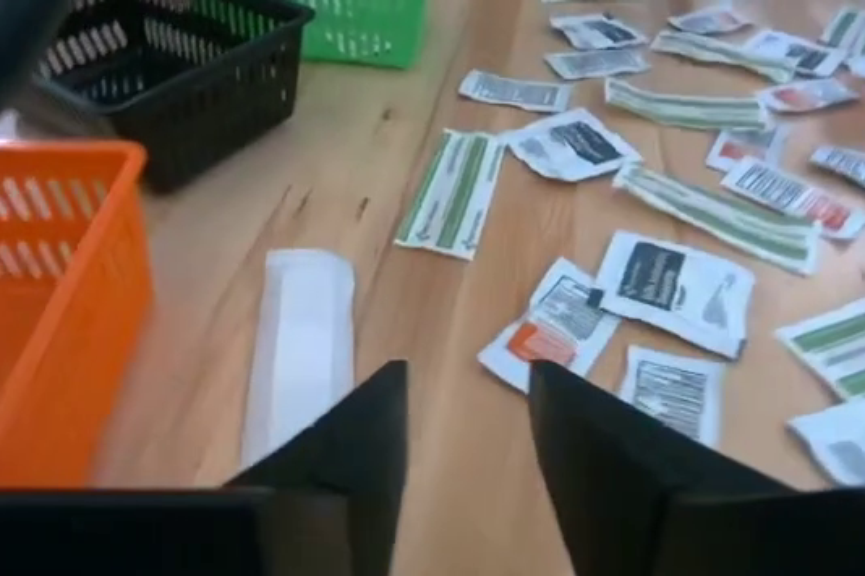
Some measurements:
1. What horizontal direction, left or right, takes the green-striped packet to the white strip in this picture?
a. left b. right
a
2. Are the fingers to the right of the orange bin seen at [15, 292]?
a. No b. Yes
b
3. Does forward motion of 18 centimetres put the gripper's fingertips on the far side of the point level with the orange bin seen at [15, 292]?
a. No b. Yes
b
4. For reaching the white strip, does the green-striped packet go up or down in the picture?
a. up b. down
b
5. With a forward move of 3 centimetres, do the fingertips end up beyond where they'd be level with the white strip?
a. No b. Yes
a
6. Looking from the green-striped packet in the image, is the orange bin seen at [15, 292] up or down?
a. up b. down
b
